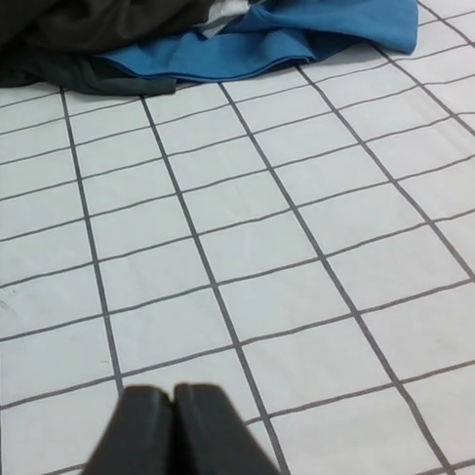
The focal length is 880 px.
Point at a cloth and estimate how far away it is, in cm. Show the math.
Pixel: (296, 29)
Opposite edges: (104, 58), (417, 8)
Apparent size = √((417 − 104)² + (58 − 8)²) = 317 px
Actual size ≈ 19.5 cm
Distance from the camera = focal length × actual size ÷ apparent size = 880 × 19.5 ÷ 317 = 54.1 cm
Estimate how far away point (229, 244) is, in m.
0.40
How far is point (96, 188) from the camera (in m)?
0.46
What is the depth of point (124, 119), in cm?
52.4
